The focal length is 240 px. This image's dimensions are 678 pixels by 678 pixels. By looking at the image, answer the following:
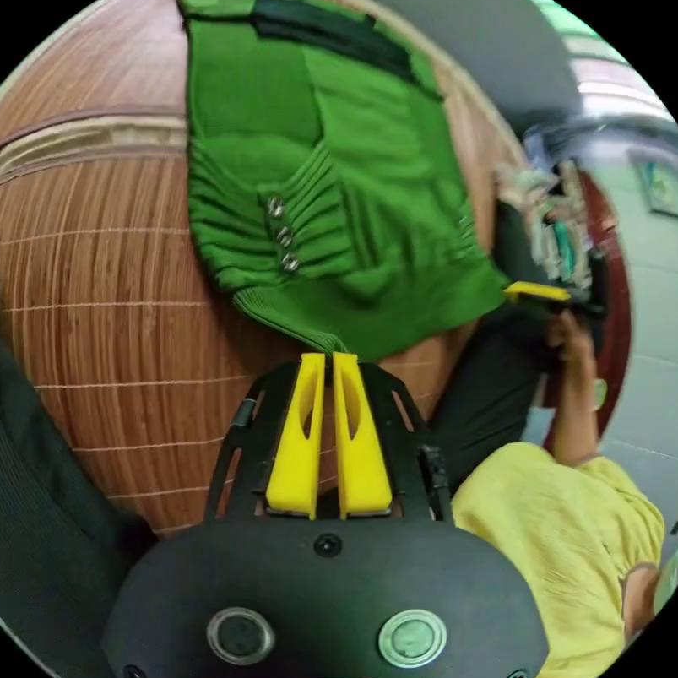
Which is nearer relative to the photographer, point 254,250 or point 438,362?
point 254,250

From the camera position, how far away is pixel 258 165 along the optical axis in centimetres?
18.6

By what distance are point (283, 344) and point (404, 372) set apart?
0.209m

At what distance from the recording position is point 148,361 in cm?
16.4

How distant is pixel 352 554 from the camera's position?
0.040 metres

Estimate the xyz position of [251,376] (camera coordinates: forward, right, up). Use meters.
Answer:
(0.223, -0.087, -0.037)

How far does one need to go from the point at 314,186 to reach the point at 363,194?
6.6 cm

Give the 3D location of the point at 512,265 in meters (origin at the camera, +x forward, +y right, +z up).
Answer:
(0.498, 0.437, 0.192)

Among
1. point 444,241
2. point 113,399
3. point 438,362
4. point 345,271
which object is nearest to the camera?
point 113,399

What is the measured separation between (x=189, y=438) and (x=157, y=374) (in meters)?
0.071

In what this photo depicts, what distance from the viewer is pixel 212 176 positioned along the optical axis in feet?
0.530

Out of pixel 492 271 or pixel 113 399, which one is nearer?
pixel 113 399

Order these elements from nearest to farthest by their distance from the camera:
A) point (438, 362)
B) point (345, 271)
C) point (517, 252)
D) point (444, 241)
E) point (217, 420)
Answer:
1. point (217, 420)
2. point (345, 271)
3. point (444, 241)
4. point (438, 362)
5. point (517, 252)

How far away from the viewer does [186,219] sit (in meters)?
0.166

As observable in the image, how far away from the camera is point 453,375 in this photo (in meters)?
0.461

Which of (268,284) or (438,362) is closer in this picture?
(268,284)

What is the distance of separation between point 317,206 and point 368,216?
0.067m

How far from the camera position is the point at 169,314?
6.74 inches

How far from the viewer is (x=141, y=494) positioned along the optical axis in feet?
0.520

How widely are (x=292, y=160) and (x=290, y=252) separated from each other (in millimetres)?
101

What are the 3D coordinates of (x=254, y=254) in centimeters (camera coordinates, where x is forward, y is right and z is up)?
(19.9, -7.4, 7.6)

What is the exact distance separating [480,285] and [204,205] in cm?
46.1

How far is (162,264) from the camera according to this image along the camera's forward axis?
162 mm
